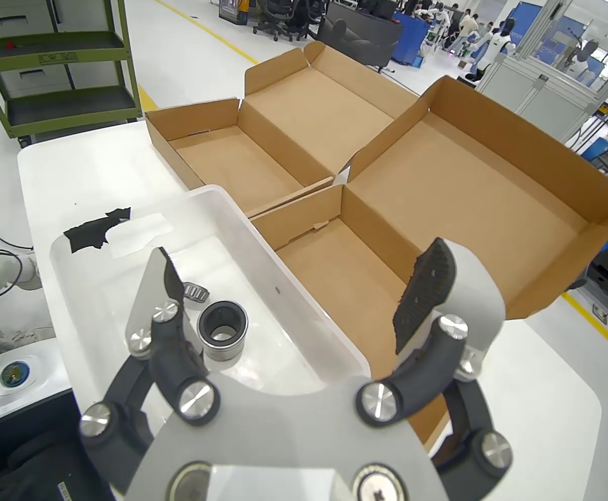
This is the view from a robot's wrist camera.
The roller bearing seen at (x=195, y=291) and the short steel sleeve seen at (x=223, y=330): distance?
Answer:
Approximately 58 millimeters.
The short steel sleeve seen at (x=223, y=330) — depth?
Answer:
Approximately 295 millimeters.
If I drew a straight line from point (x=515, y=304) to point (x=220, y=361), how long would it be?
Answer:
Approximately 384 millimeters.
